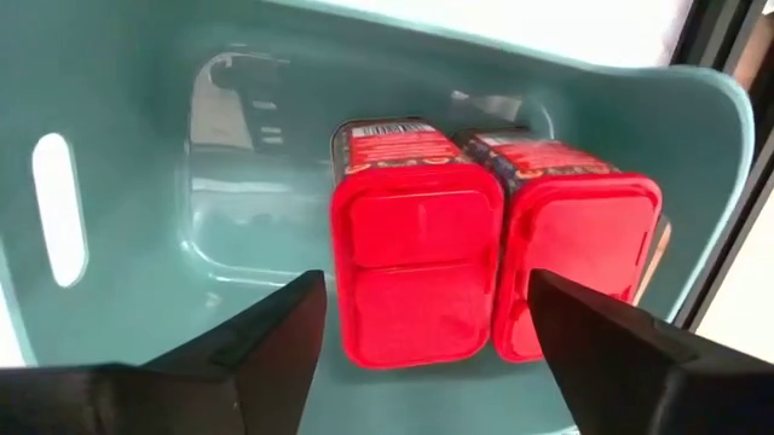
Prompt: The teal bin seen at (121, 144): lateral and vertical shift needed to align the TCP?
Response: That's 11.0 centimeters left and 3.1 centimeters up.

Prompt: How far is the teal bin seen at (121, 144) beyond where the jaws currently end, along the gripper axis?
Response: Roughly 4.7 centimeters.

